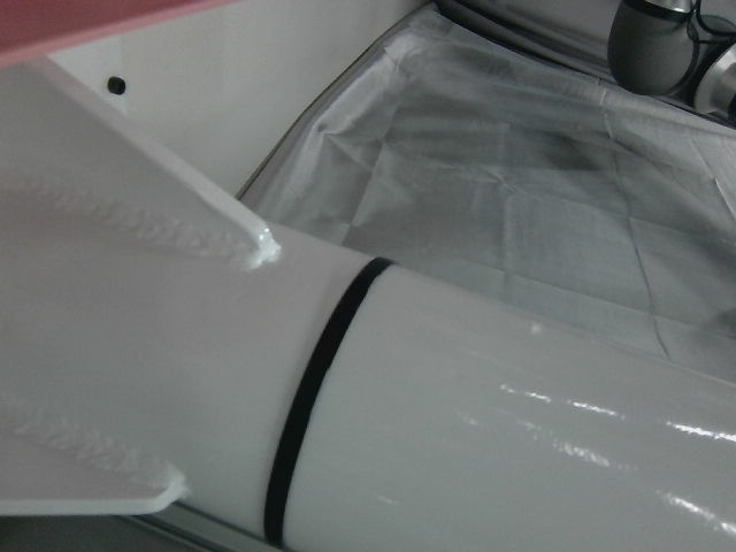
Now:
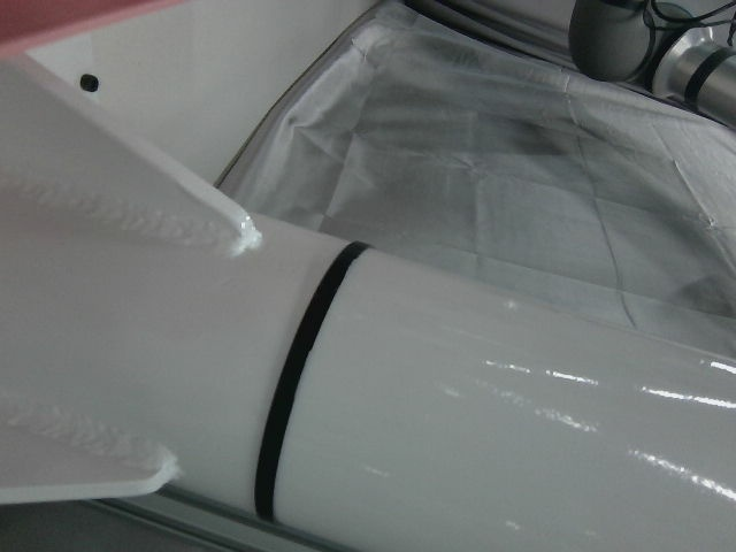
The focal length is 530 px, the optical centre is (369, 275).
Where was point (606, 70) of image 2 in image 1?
[645, 84]
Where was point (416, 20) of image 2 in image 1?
[451, 29]
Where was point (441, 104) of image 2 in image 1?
[473, 114]
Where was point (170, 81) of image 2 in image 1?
[200, 86]
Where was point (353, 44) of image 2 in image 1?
[386, 52]
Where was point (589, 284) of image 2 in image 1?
[620, 307]
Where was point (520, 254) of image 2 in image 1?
[549, 272]
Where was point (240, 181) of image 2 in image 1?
[268, 186]
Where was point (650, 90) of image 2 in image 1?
[691, 105]
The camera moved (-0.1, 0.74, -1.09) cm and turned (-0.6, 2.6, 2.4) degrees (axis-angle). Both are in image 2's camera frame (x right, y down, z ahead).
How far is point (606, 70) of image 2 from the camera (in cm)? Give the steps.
In image 1: (645, 84)
Lens distortion: small
With the camera's turn undone = (645, 84) rotated by (0.6, -2.6, -2.4) degrees = (608, 71)
Disparity in x = 608 - 606 = 2 px, too small to triangulate
Estimated depth: about 82.1 cm
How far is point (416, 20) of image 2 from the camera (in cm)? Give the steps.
In image 1: (451, 29)
Lens distortion: small
With the camera's turn undone = (451, 29) rotated by (0.6, -2.6, -2.4) degrees = (416, 21)
Disparity in y = 21 - 20 = 1 px, too small to triangulate
Estimated depth: about 113.7 cm
